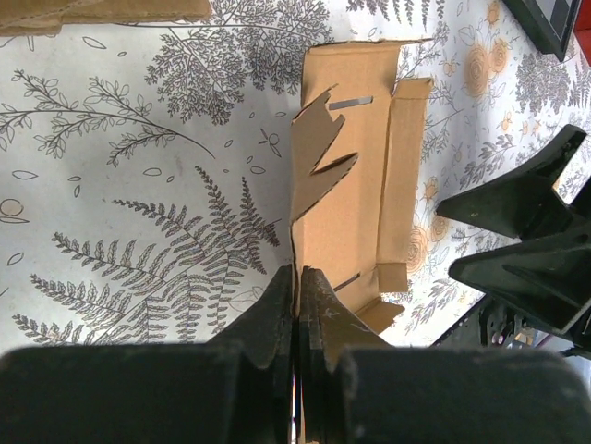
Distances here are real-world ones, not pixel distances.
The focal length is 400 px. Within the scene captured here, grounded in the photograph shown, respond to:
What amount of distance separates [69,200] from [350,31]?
193 mm

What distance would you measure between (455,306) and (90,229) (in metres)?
0.343

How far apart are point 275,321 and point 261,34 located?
0.588 ft

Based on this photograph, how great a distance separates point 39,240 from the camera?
0.171m

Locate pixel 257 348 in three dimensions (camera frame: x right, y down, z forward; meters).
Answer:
(-0.007, 0.024, 0.075)

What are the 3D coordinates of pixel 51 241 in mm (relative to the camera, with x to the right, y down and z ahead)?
(-106, 9, 174)

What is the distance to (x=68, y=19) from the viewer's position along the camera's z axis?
13.8cm

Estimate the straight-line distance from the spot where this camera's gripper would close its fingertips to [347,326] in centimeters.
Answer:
6.2

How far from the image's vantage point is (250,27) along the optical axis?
214 millimetres

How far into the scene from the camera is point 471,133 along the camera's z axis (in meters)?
0.361

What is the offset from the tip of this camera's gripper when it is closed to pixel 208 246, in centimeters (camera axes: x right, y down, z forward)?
(-5.1, -0.7, 7.1)

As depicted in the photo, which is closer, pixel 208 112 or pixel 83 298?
pixel 83 298

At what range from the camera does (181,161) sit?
20.3 centimetres

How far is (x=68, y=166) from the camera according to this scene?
17.4cm

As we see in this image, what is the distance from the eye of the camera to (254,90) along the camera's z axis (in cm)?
22.1

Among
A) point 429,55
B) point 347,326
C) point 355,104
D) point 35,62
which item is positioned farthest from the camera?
point 429,55

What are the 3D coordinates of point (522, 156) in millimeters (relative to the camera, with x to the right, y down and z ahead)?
(253, -73, 431)

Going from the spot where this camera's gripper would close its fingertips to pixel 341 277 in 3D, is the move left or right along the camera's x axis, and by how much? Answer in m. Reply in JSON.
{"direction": "right", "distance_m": 0.028}

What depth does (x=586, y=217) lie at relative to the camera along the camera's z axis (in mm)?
261

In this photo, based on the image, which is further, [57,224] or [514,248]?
[514,248]

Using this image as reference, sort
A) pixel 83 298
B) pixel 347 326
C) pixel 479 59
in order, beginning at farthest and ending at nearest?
pixel 479 59, pixel 83 298, pixel 347 326

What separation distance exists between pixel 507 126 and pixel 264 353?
41.8cm

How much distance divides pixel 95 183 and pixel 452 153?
286 mm

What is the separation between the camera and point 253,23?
0.214 meters

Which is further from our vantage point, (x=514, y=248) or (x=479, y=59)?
(x=479, y=59)

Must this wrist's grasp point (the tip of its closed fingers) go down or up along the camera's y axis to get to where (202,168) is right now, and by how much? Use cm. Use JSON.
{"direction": "up", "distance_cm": 4.8}

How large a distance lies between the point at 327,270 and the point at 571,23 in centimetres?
39.3
